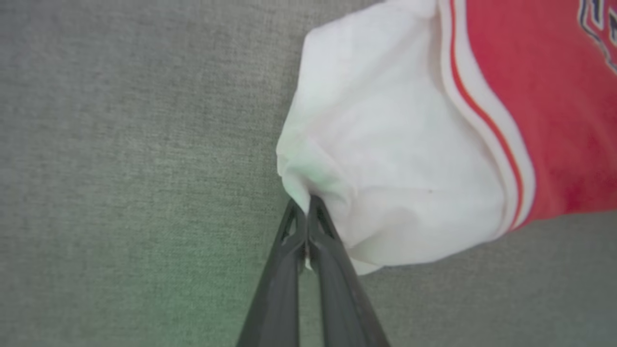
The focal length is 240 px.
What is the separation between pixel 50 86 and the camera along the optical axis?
3.37 inches

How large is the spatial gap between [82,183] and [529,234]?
0.686ft

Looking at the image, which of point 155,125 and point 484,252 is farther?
point 484,252

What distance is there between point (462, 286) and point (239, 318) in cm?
10.9

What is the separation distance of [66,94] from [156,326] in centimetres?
10.1

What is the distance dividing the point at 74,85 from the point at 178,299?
0.310 ft

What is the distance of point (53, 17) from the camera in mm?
85

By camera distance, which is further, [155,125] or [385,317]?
[385,317]

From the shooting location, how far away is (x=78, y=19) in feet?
0.282

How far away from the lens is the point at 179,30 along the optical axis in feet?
0.296

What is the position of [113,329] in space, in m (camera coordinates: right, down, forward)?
(-0.081, 0.069, 0.095)

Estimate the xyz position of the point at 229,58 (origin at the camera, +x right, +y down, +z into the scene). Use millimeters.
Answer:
(-30, -43, 93)

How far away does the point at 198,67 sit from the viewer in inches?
3.61

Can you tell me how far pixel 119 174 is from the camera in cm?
9.1

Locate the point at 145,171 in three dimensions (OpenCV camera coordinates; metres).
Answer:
(-0.063, 0.002, 0.092)

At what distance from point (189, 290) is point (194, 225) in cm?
2.8

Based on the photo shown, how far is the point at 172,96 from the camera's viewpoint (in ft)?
0.298

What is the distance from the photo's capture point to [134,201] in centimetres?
9.2

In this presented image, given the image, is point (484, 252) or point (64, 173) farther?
point (484, 252)

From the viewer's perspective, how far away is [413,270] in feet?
0.366
